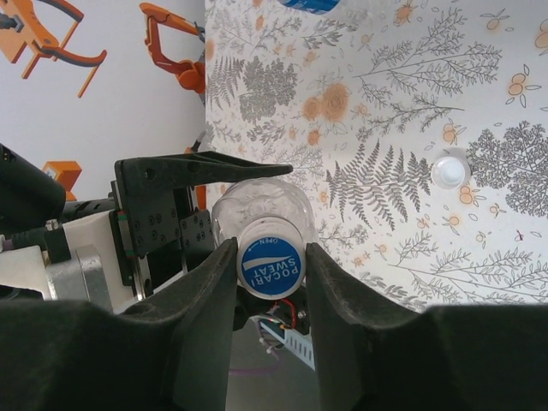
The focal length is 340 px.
- If the hand keeps moving straight where it points, how far until the fingertips are level with the small white loose cap at column 449, row 171?
- 0.146 m
- how far is the hand from the round blue printed screw cap at column 272, row 268 at the finger tips
- 0.015 m
- Where is the small white loose cap at column 449, row 171 left-right relative to the gripper fingers, and how far?
- Right by 0.165 m
